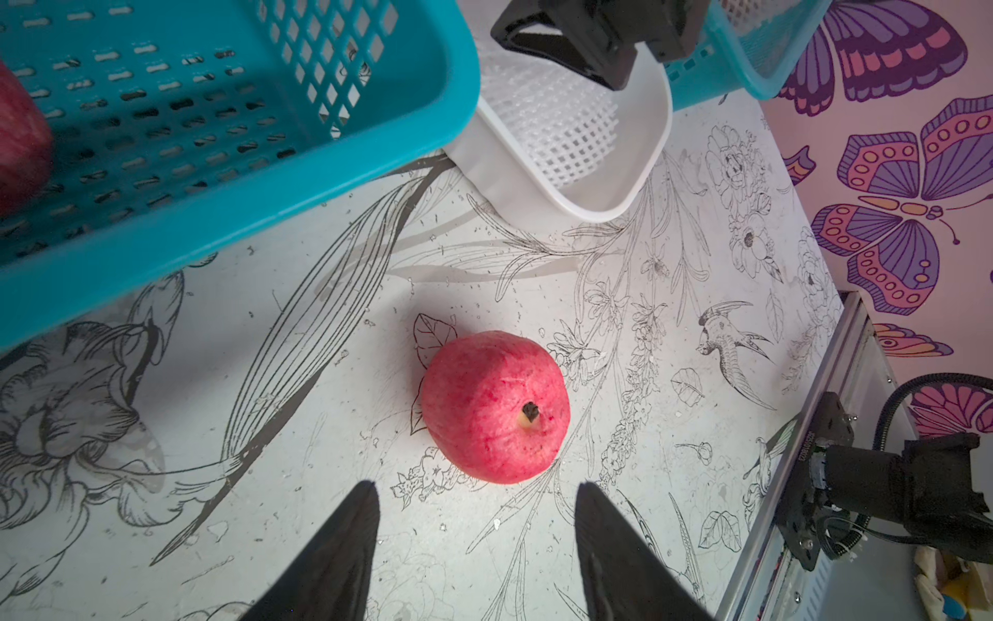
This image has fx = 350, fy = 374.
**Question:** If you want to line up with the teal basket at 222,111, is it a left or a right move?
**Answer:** Left, no doubt.

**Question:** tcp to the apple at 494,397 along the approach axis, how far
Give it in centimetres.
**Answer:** 5.8 centimetres forward.

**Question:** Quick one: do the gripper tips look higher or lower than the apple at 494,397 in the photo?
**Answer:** The gripper tips are lower in the photo.

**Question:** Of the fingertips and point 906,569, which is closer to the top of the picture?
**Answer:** The fingertips are closer to the top edge than point 906,569.

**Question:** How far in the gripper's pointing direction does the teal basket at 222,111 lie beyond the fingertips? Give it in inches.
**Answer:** Still 5.4 inches.

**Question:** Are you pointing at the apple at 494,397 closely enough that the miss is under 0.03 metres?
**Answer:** yes

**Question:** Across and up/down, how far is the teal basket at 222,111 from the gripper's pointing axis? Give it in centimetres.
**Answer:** Shift 13.1 centimetres left and 9.1 centimetres up.

